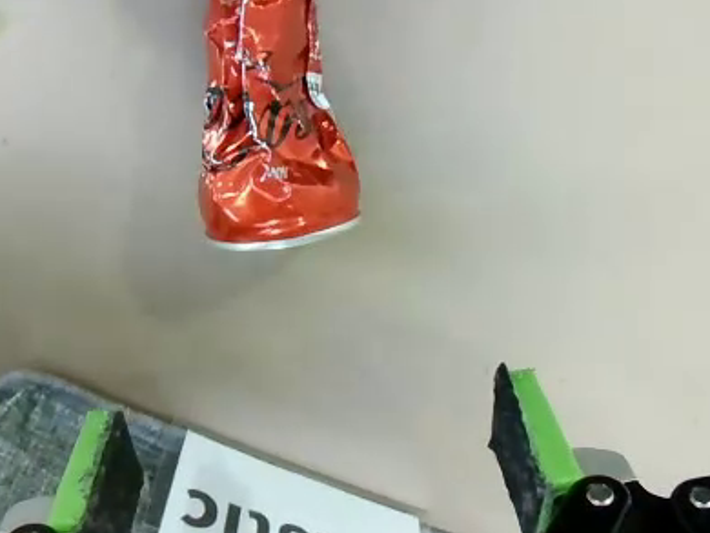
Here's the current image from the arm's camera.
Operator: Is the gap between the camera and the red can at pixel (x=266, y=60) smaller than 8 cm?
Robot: No
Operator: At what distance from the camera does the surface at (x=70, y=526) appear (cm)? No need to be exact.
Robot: About 10 cm.
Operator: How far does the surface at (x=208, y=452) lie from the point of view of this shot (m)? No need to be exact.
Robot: Depth: 0.25 m.
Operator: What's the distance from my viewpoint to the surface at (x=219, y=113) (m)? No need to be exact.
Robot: Close to 0.19 m.
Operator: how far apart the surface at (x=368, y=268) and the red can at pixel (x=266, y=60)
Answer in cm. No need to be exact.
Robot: That's roughly 9 cm.
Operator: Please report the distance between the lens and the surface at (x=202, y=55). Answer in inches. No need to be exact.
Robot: Looks like 9 in.
